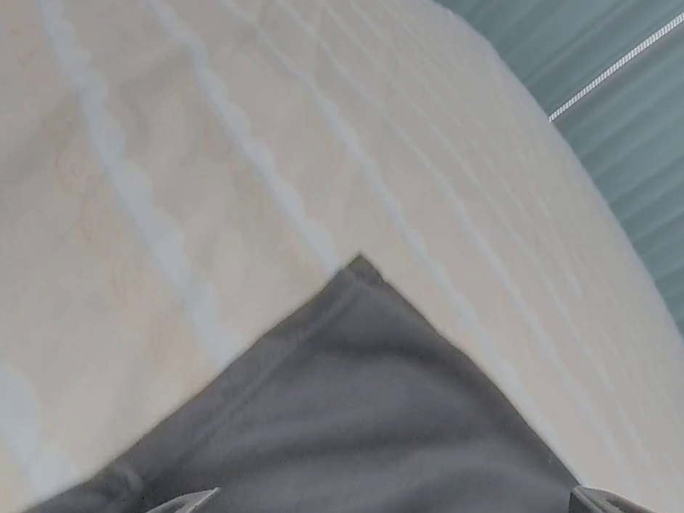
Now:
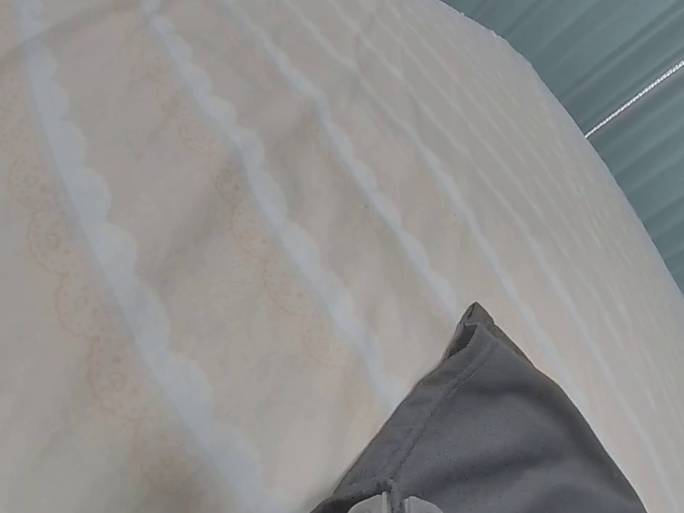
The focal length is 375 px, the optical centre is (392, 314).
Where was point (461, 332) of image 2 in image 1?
[332, 283]
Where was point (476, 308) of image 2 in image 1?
[359, 259]
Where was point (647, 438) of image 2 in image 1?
[599, 417]
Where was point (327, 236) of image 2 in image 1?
[168, 174]
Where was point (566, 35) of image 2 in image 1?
[531, 15]
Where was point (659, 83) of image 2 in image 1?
[625, 62]
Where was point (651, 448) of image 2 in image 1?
[604, 428]
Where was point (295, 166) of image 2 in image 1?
[147, 106]
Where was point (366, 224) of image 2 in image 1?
[224, 164]
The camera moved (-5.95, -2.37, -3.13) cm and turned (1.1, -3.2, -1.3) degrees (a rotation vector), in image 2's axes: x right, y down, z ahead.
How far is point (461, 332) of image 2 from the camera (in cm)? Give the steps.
Match in image 1: (332, 283)
Lens distortion: small
Corrected for the turn = (332, 283) rotated by (-1.1, 3.2, 1.3) degrees = (354, 289)
Disparity in x = 354 − 461 = -107 px
Pixels from centre = 354 − 392 = -38 px
Depth = (focal length × move right − pixels from centre × move ahead) / disparity = (375 × (-5.95) − (-38) × (-3.13)) / (-107) = (-2231.25 − 118.94) / (-107) = -2350.19 / (-107) = 22.0 cm
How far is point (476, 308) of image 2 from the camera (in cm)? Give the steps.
Match in image 1: (359, 259)
Lens distortion: small
Corrected for the turn = (359, 259) rotated by (-1.1, 3.2, 1.3) degrees = (381, 266)
Disparity in x = 381 − 476 = -95 px
Pixels from centre = 381 − 392 = -11 px
Depth = (focal length × move right − pixels from centre × move ahead) / disparity = (375 × (-5.95) − (-11) × (-3.13)) / (-95) = (-2231.25 − 34.43) / (-95) = -2265.68 / (-95) = 23.8 cm
